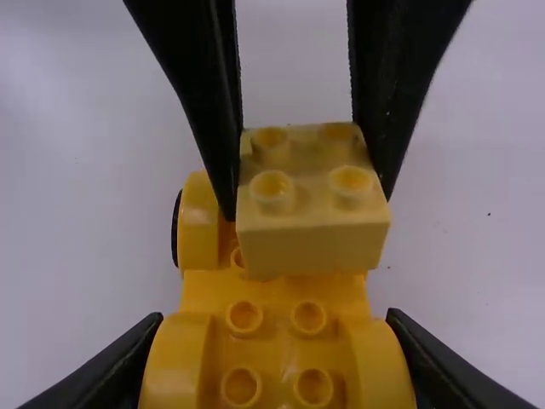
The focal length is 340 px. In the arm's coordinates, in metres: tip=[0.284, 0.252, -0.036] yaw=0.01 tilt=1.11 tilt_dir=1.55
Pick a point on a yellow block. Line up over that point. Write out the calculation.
Yellow block: at (312, 213)
Going straight down, the gripper lands at: (276, 331)
Error right in the image ≈ 0.006 m
Error up in the image ≈ 0.015 m
Image right, in the arm's axes = (cos(yaw), sin(yaw)) = (cos(0.01), sin(0.01)) = (1.000, 0.010)
Image up, in the arm's axes = (-sin(yaw), cos(yaw)) = (-0.010, 1.000)
Move = error right * image right + error up * image up = 0.006 * (1.000, 0.010) + 0.015 * (-0.010, 1.000) = (0.006, 0.015) m
New position = tip + move = (0.284, 0.252) + (0.006, 0.015) = (0.290, 0.267) m
Distance to move = sqrt(0.006^2 + 0.015^2) = 0.016 m
Lined up already (within 0.02 m)? 0.016 < 0.02, so yes
